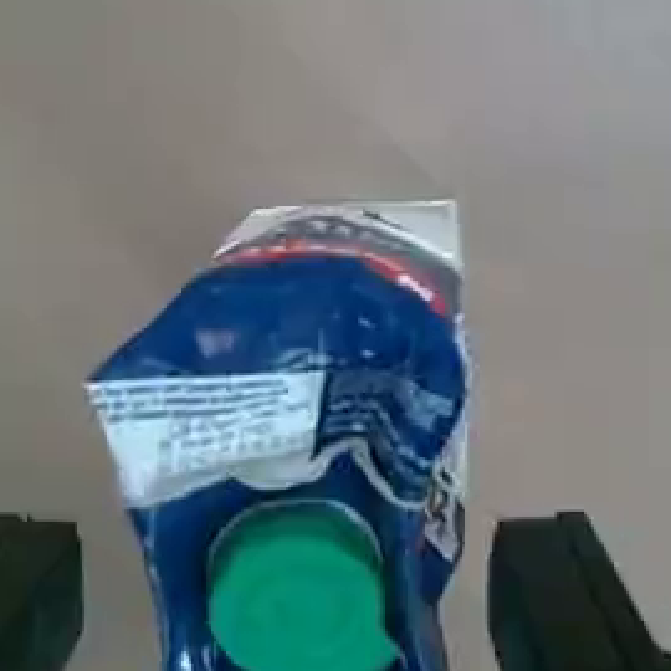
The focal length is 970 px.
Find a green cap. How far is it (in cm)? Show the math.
Position in the image: (299, 585)
Edges: (209, 619), (380, 585)
Size in the image = √((380 - 209)² + (619 - 585)²) = 174 px
Physical size ≈ 3.0 cm
Depth = focal length × physical size / size in the image = 970 × 3.0 / 174 = 16.7 cm
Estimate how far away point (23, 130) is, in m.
0.348
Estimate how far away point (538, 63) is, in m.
0.337
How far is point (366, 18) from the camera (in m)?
0.338
